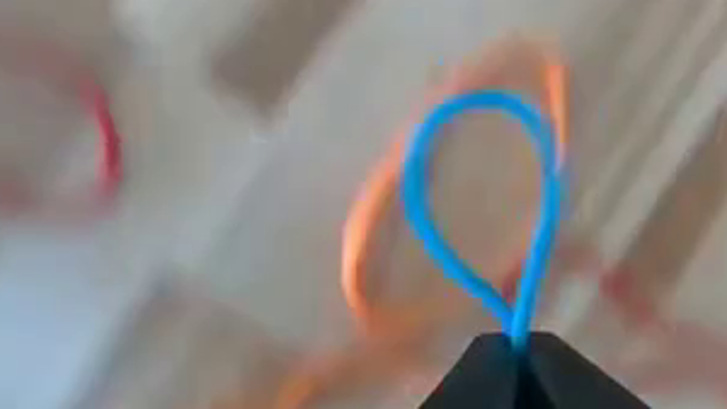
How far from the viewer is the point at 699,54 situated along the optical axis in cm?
19.3

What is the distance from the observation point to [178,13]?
18.3cm

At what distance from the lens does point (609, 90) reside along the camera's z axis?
0.191 metres

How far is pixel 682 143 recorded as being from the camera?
192 millimetres

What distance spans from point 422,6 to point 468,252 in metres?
0.060

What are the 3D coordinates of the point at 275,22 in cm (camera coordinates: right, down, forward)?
(-2.0, -4.2, 18.5)

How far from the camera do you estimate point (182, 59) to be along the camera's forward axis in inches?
7.21

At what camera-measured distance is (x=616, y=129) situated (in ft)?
0.625

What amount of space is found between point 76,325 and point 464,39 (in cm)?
11.0

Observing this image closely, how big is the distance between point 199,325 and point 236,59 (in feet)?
0.200

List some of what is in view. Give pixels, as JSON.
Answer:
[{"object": "blue rubber band", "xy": [481, 202]}]

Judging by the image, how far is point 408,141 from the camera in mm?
186

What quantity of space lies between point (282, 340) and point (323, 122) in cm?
5.1

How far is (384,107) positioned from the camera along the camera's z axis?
18.6cm

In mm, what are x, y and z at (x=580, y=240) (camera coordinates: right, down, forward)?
(53, 9, 189)
